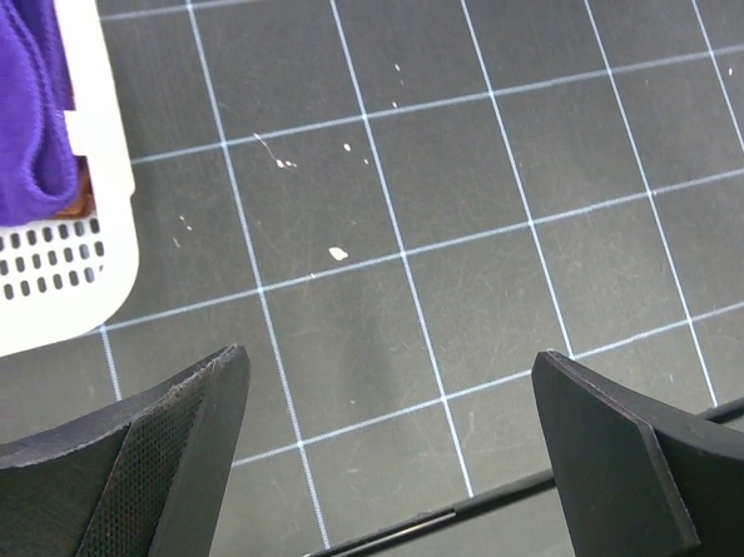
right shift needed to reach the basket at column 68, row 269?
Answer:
no
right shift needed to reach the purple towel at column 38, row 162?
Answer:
no
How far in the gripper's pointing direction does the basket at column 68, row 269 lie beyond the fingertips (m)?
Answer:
0.137 m along the approach axis.
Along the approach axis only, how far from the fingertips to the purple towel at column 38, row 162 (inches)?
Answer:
Still 5.4 in.
